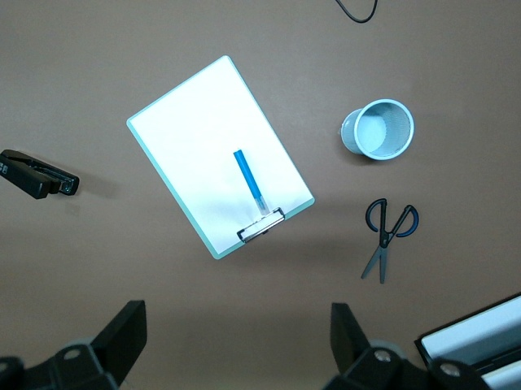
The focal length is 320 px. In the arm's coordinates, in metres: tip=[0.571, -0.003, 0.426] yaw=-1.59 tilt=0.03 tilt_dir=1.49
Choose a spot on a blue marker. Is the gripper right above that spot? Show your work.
Blue marker: pixel (263, 207)
Spot straight below the gripper: (262, 202)
Error right in the image ≈ 0.002 m
Error up in the image ≈ -0.009 m
Image right, in the arm's axes = (cos(yaw), sin(yaw)) = (cos(-1.59), sin(-1.59)) = (-0.019, -1.000)
Image up, in the arm's axes = (-sin(yaw), cos(yaw)) = (1.000, -0.019)
Move = error right × image right + error up × image up = 0.002 × (-0.019, -1.000) + (-0.009) × (1.000, -0.019) = (-0.009, -0.002) m
New position = tip + move = (0.571, -0.003) + (-0.009, -0.002) = (0.562, -0.005) m
Length of the move = √((-0.009)² + (-0.002)²) = 0.009 m
Lined up (within 0.02 m)? 0.009 < 0.02, so yes
